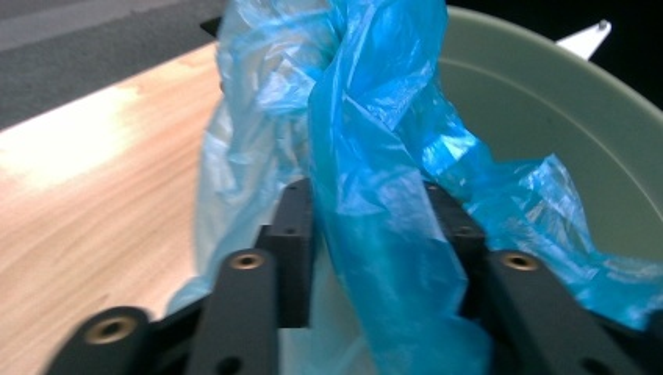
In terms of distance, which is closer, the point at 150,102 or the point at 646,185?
the point at 646,185

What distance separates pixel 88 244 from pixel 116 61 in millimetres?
1350

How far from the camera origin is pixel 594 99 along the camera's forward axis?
219mm

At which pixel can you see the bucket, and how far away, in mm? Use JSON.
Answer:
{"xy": [540, 110], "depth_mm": 239}

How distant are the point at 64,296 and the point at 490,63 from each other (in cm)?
34.2

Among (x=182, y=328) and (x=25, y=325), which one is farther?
(x=25, y=325)

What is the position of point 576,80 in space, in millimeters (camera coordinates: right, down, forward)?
(160, -70, 221)

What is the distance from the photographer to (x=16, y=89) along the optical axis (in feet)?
3.686

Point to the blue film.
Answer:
(376, 203)

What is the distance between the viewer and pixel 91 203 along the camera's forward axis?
283mm

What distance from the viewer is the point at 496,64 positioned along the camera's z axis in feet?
0.771

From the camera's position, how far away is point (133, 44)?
1397 millimetres

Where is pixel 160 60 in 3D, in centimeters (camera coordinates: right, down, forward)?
(-70.2, -52.3, 138.1)

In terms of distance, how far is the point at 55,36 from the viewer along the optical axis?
4.306ft

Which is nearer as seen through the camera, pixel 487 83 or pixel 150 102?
pixel 487 83

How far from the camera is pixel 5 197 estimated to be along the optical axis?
269mm

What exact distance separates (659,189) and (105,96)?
47.0 centimetres

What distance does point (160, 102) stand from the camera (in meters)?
0.368

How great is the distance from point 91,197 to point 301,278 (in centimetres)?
28.9
